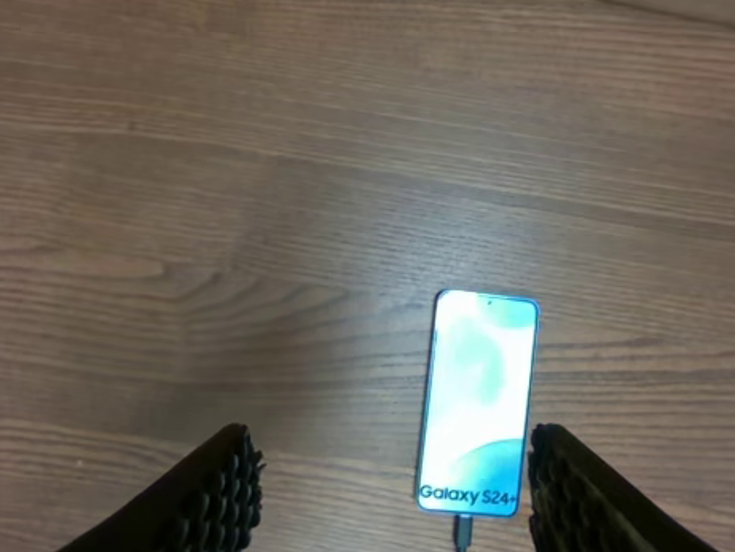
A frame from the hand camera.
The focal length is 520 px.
whats the distance gripper tips -> the phone @ (485, 323)
Roughly is fine. Don't use digits.
Twenty-nine centimetres
